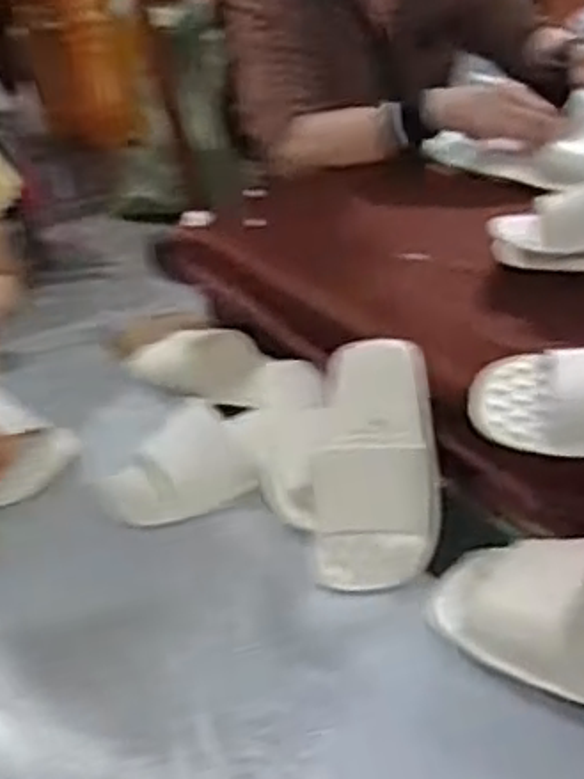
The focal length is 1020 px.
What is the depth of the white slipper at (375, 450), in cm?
85.0
